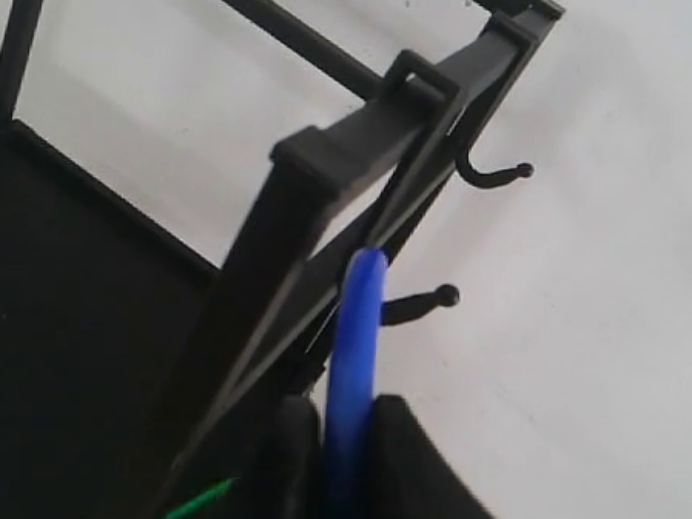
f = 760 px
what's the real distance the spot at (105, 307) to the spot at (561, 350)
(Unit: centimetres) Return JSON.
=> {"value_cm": 27.1}
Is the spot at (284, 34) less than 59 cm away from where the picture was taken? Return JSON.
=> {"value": true}
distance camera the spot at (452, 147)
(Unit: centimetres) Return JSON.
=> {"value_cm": 28.8}
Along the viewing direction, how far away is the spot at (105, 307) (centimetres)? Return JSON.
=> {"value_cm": 36.8}
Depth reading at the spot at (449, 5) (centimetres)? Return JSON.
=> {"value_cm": 40.8}
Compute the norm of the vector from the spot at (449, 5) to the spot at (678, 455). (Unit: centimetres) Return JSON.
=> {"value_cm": 30.3}
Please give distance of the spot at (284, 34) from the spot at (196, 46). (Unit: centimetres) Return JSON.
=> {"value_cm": 15.2}
